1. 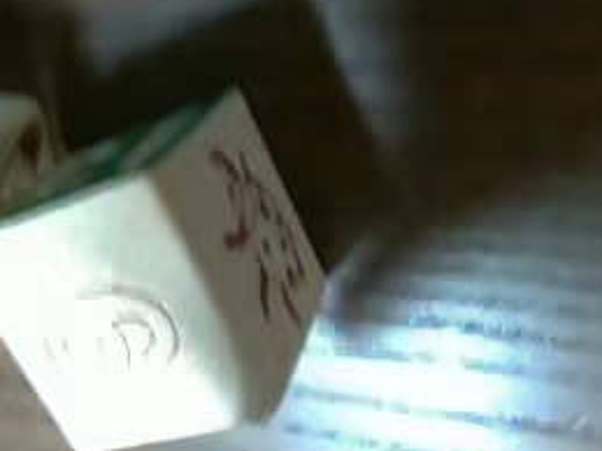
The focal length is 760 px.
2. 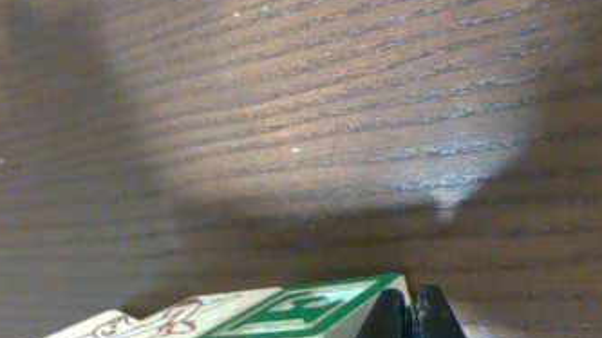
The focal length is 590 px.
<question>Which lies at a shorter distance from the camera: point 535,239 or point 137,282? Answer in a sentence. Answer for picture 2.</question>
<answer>When point 535,239 and point 137,282 are compared by distance to the camera, the closer is point 535,239.</answer>
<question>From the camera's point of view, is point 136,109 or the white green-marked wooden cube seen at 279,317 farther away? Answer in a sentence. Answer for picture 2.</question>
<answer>Between the white green-marked wooden cube seen at 279,317 and point 136,109, the greater distance from the camera belongs to point 136,109.</answer>
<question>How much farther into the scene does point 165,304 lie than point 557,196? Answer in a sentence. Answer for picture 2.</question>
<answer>Behind point 557,196, at a greater camera distance, sits point 165,304, by 6.0 centimeters.</answer>
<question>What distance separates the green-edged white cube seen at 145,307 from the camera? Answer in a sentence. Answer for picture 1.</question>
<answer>The photo places the green-edged white cube seen at 145,307 at a depth of 7.9 centimeters.</answer>
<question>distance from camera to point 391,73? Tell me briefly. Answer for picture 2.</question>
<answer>Point 391,73 appears at a camera distance of 10.5 centimeters.</answer>
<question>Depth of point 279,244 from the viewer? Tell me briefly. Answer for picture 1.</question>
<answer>The scene depth at point 279,244 is 9.6 centimeters.</answer>
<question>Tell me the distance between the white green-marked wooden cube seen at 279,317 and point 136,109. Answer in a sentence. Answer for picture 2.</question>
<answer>Measured in 3D, the distance from the white green-marked wooden cube seen at 279,317 to point 136,109 is 6.7 centimeters.</answer>
